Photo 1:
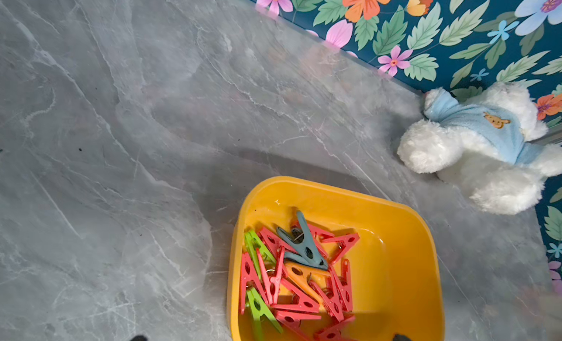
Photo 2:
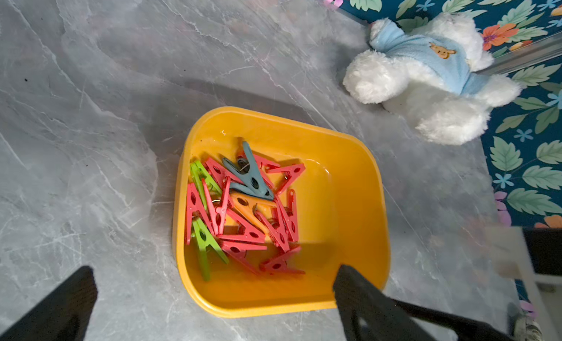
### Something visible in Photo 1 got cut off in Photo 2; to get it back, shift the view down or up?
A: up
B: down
A

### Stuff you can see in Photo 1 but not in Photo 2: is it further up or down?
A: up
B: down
A

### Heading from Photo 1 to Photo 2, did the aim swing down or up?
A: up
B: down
B

